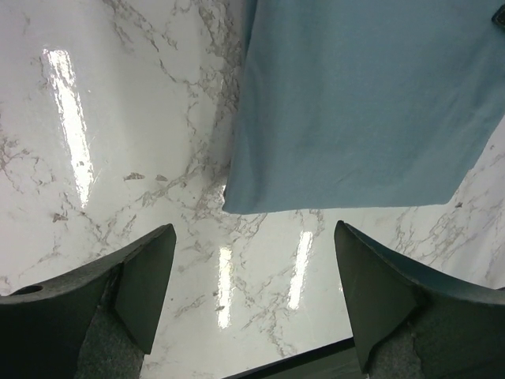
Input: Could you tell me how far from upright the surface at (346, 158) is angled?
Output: around 88°
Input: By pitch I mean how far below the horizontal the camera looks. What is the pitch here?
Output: around 54°
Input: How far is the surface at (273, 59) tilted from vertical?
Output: around 71°
